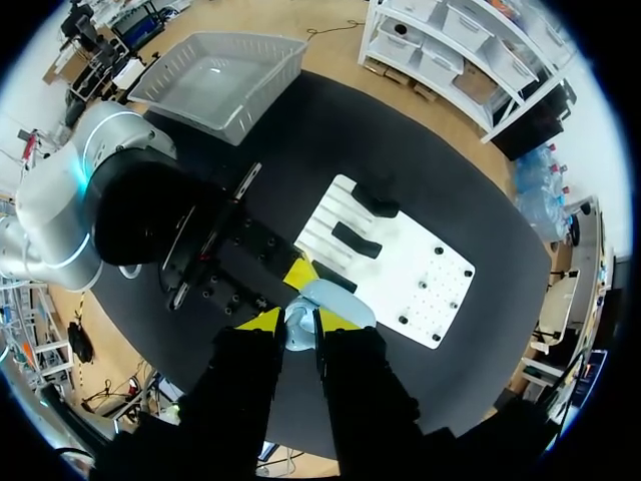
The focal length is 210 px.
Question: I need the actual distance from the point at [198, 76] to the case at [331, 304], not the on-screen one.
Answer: 54.7 centimetres

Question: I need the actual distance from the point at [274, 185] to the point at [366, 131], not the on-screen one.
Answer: 18.0 centimetres

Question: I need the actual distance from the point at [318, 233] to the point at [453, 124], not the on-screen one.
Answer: 157.1 centimetres

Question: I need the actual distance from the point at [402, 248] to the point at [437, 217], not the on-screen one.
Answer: 8.9 centimetres

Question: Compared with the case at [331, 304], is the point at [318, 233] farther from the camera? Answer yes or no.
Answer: yes

